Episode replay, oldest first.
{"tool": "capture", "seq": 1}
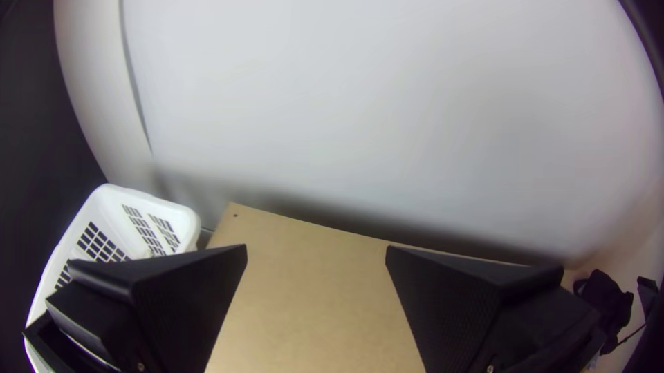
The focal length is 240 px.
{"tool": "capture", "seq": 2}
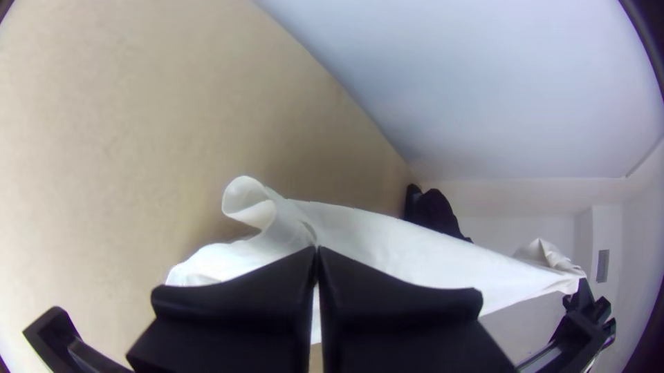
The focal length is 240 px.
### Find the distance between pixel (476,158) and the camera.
Depth: 73.2 cm.

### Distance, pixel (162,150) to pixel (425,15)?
approx 42.5 cm

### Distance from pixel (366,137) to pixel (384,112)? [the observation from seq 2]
Straight line: 21.1 cm.

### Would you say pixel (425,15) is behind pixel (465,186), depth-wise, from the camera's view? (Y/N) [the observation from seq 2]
N

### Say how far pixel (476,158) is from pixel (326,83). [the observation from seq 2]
They're about 69.7 cm apart.

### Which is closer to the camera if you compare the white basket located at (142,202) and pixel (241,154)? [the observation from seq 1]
Should be the white basket located at (142,202).

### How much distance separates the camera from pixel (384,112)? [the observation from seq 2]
I'd estimate 60.6 cm.

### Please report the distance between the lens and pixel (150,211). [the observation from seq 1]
Close to 42.0 cm.

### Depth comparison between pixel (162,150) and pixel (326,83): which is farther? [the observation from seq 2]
Pixel (326,83) is the more distant one.

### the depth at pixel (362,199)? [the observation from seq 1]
Roughly 53.1 cm.

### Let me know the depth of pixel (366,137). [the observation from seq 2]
Estimated at 44.9 cm.

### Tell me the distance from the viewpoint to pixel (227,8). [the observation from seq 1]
That's 30.0 cm.

